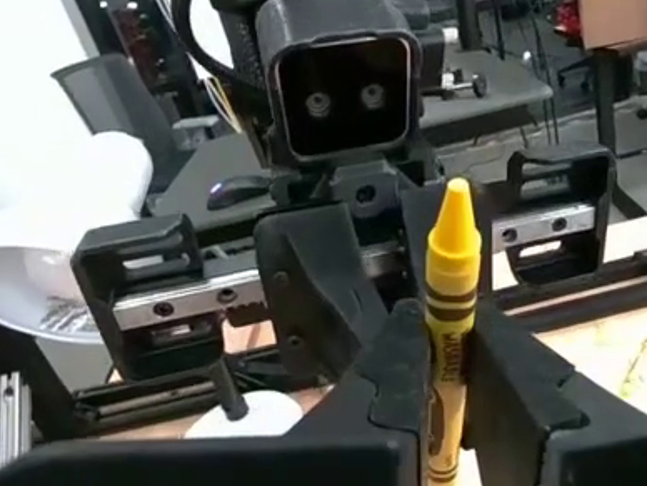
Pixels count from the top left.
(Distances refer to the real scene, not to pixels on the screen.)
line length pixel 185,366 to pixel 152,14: 338 cm
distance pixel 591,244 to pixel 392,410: 17 cm
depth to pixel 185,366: 20 cm
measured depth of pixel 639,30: 178 cm
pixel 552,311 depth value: 57 cm
